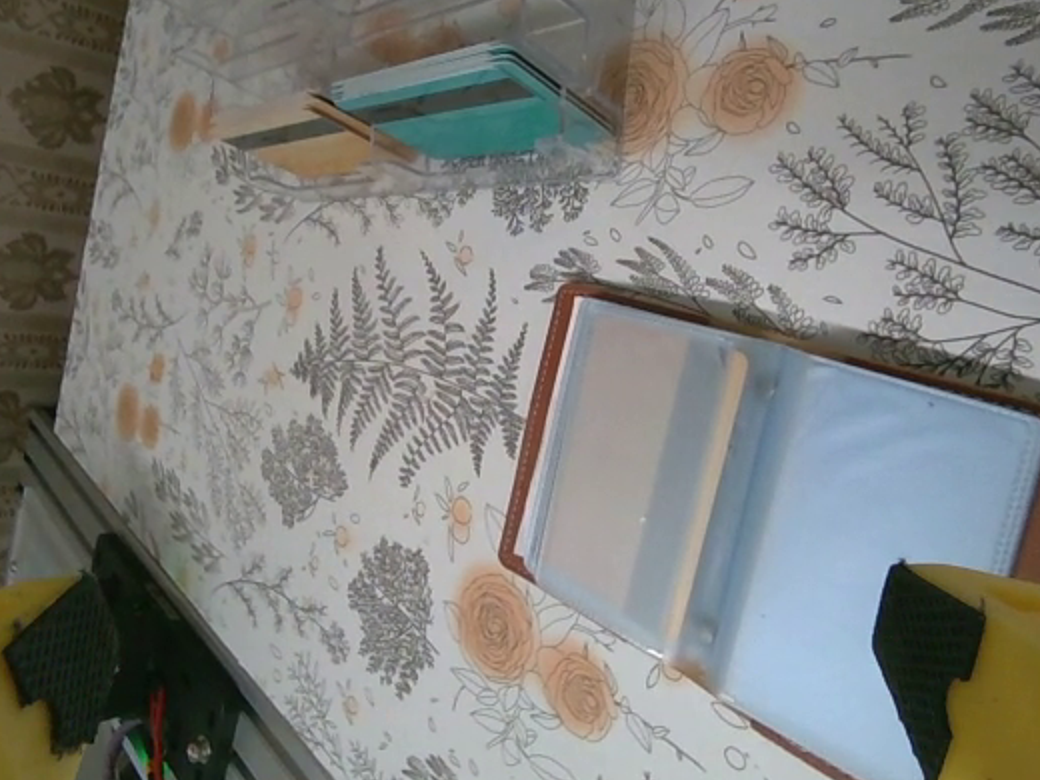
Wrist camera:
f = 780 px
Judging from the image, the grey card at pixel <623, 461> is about 9.5 centimeters long.
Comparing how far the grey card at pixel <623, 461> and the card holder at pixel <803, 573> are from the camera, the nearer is the card holder.
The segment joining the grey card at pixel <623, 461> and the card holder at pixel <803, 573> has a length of 6.0 centimeters.
